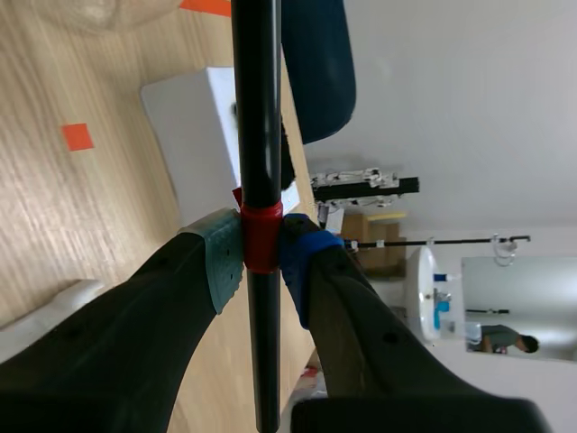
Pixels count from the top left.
which one closer to camera, pixel (x=456, y=290) or pixel (x=467, y=93)? Answer in a sentence.
Answer: Pixel (x=467, y=93) is closer to the camera.
which one closer to camera, pixel (x=554, y=373) or pixel (x=300, y=40)? Answer in a sentence.
Answer: Pixel (x=300, y=40) is closer to the camera.
which one closer to camera, pixel (x=483, y=273) or pixel (x=230, y=184)? Answer in a sentence.
Answer: Pixel (x=230, y=184) is closer to the camera.
What's the range from the camera to pixel (x=380, y=188)? (Unit: meters) Answer in a sentence.
Answer: It's 1.99 metres away.
